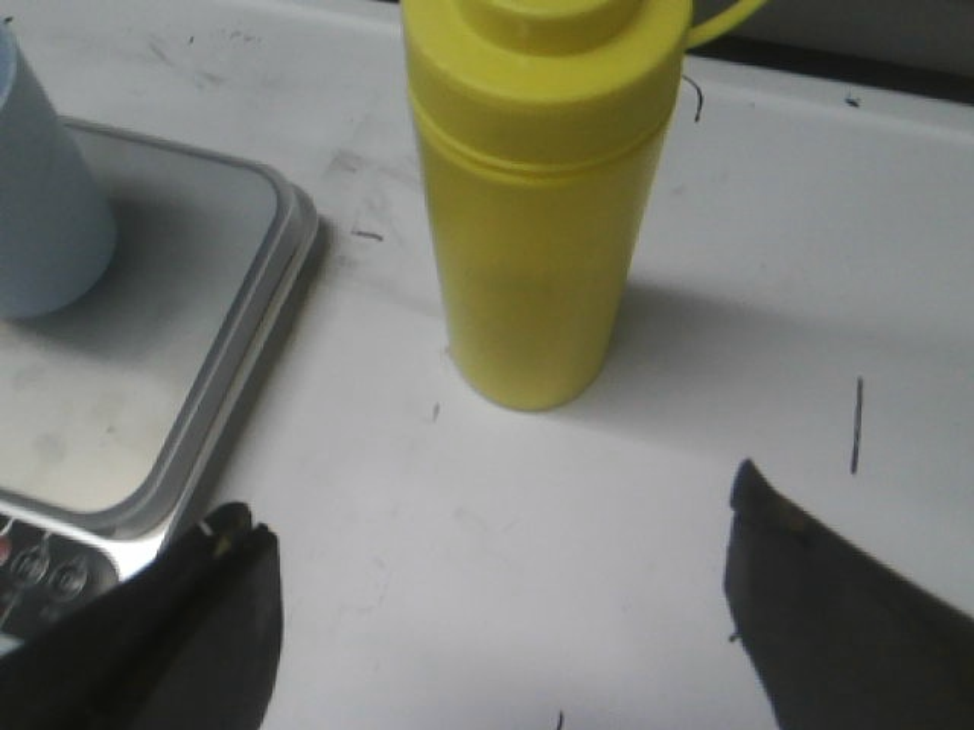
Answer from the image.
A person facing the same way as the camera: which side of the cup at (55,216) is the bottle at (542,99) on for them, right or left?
right
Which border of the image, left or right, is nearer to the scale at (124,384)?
left
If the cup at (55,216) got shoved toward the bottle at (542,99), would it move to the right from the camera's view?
yes
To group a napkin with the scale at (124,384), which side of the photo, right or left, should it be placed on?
left
